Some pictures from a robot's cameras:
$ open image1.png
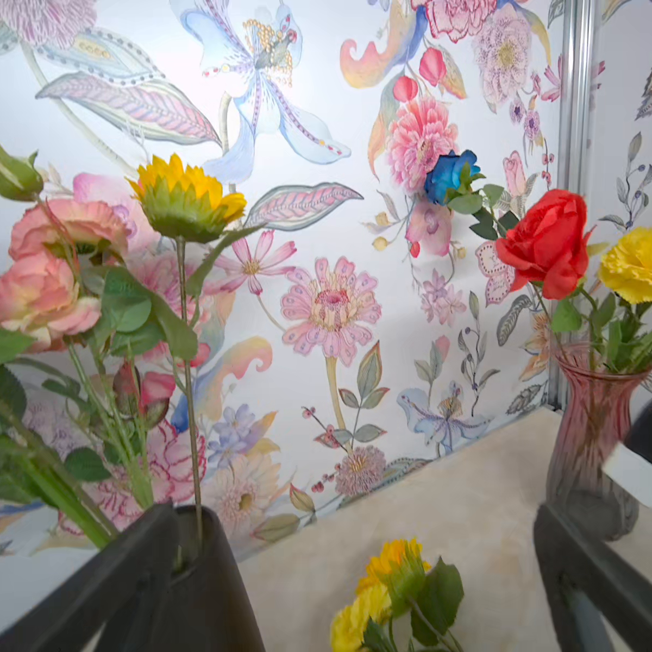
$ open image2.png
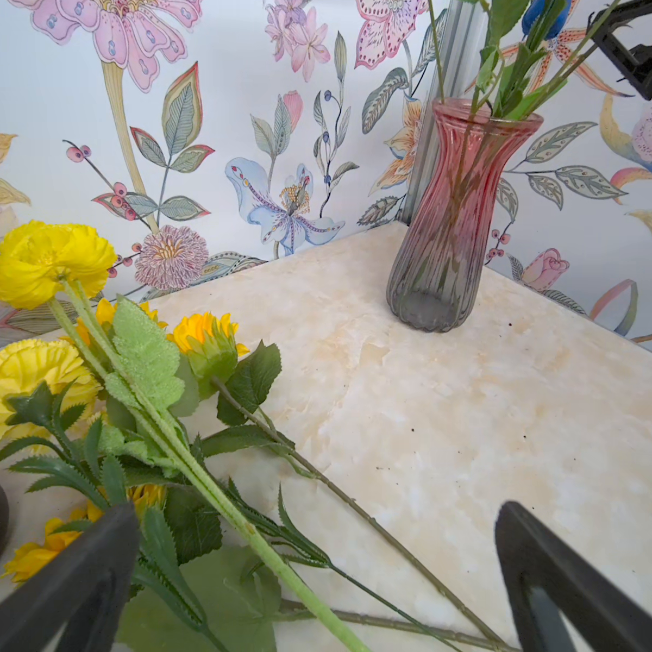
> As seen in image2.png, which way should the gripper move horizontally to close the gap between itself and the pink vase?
right
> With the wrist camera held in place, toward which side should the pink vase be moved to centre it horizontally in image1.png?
left
